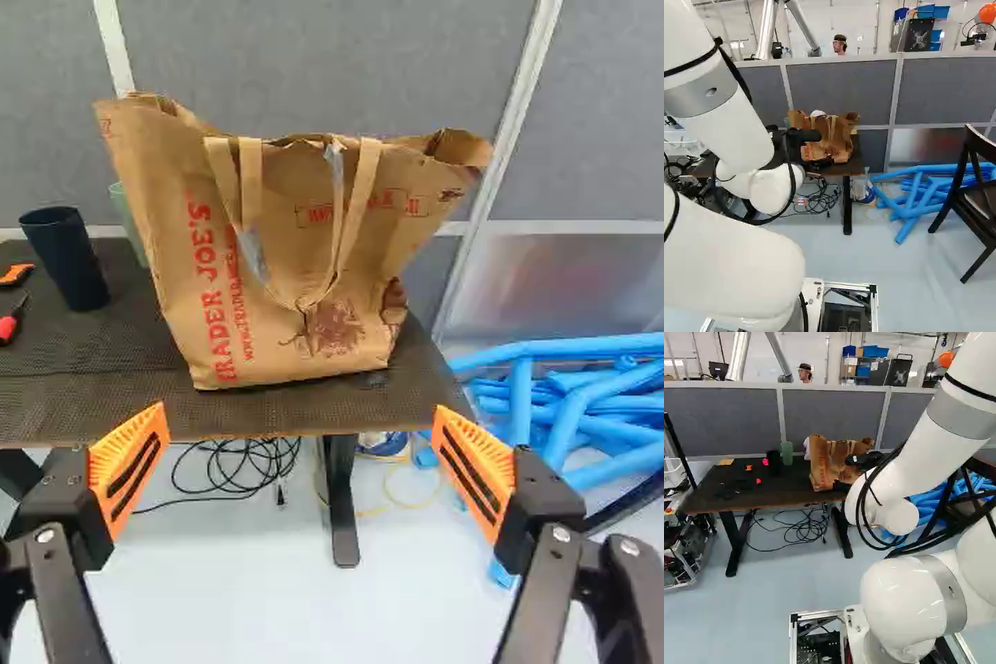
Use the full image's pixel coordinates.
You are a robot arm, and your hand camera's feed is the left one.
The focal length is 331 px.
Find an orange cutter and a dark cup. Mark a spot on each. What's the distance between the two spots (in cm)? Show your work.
Orange cutter: pixel (14, 275), depth ≈ 68.0 cm
Dark cup: pixel (67, 260), depth ≈ 54.4 cm
Offset in the image plane ≈ 20.9 cm
Depth offset = 68.0 − 54.4 = 13.6 cm
Total distance = √(offset in the image plane² + depth offset²) = √(20.9² + 13.6²) = 24.9 cm
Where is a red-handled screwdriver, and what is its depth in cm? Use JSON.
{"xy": [7, 327], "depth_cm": 54.4}
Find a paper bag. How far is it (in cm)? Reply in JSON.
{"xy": [301, 263], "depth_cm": 41.4}
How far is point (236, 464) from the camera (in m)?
1.07
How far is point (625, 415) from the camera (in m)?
1.05
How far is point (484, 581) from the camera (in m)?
0.81
